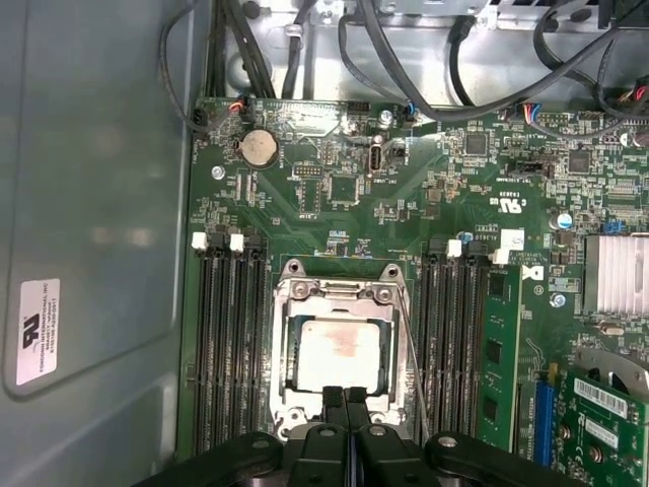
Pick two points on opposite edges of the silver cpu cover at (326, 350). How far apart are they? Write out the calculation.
Real size ≈ 7.6 cm
Edges: (272, 348), (407, 353)
Apparent size = √((407 - 272)² + (353 - 348)²) = 135 px
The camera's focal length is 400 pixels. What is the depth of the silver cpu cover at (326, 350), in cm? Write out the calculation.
Distance = focal length · real size / apparent size = 400 · 7.6 / 135 = 22.5 cm
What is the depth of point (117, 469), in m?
0.175
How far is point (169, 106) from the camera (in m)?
0.207
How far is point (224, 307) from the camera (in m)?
0.227
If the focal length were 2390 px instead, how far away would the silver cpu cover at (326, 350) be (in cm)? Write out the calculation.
Distance = focal length · real size / apparent size = 2390 · 7.6 / 135 = 134.5 cm
